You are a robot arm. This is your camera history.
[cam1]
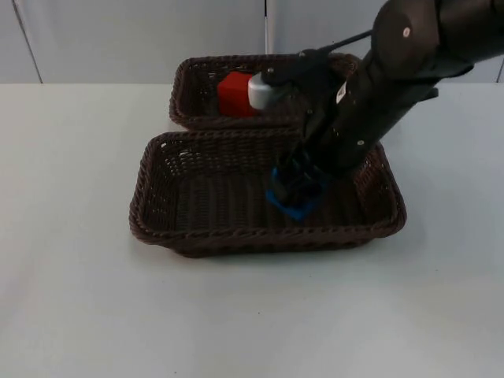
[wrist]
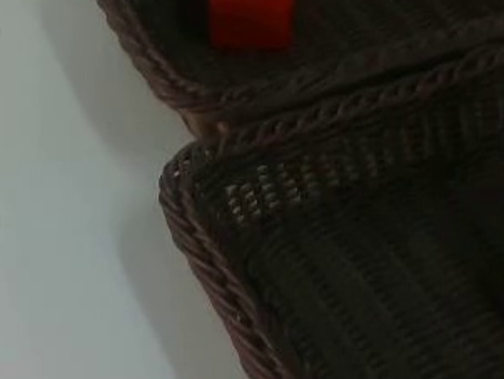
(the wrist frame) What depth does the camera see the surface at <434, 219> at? ~54.7 cm
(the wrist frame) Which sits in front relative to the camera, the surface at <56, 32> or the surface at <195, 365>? the surface at <195, 365>
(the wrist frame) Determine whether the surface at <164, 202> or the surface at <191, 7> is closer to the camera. the surface at <164, 202>
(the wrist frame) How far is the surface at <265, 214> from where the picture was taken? ~53.4 cm
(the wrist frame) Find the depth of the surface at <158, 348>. ~50.2 cm
